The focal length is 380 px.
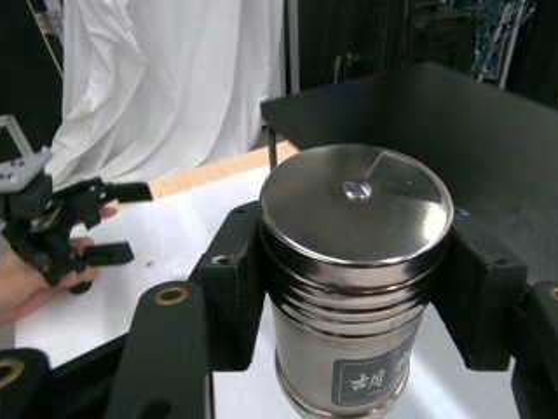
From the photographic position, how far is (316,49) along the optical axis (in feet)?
6.41

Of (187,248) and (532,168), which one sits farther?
(187,248)

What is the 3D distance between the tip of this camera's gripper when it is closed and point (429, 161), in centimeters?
15.7

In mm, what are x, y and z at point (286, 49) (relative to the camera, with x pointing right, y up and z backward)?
(42, 801, -1898)

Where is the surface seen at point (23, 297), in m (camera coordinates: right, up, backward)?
(-0.247, -0.085, -0.387)

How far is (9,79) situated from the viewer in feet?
5.04

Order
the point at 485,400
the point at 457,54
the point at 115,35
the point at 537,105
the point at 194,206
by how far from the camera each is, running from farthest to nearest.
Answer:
the point at 457,54
the point at 115,35
the point at 194,206
the point at 485,400
the point at 537,105

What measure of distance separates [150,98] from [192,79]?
0.20 m

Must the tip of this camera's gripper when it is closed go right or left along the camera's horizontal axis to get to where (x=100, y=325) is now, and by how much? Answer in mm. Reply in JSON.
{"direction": "left", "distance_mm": 208}

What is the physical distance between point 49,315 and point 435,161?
42.9 centimetres

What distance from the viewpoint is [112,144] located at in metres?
1.75

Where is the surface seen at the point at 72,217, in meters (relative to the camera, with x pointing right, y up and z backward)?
(-0.215, -0.008, -0.414)

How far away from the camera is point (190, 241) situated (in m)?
0.51

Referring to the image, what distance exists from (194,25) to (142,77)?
314mm

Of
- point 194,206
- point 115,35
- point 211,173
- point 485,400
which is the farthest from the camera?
point 115,35

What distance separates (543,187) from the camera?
0.698ft

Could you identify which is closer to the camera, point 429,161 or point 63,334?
point 429,161

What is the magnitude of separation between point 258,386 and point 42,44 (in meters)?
1.66

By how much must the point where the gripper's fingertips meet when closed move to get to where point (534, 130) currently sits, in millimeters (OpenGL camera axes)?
(174, 66, -157)

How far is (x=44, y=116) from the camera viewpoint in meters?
1.66

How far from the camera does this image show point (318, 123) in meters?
0.29

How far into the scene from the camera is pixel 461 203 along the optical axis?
0.20 m

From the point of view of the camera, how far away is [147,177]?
1.82 meters

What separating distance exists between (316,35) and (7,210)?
6.018 feet

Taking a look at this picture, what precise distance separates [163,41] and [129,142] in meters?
0.47

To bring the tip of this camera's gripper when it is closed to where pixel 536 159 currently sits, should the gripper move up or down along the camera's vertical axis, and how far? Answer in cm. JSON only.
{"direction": "up", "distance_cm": 3.9}
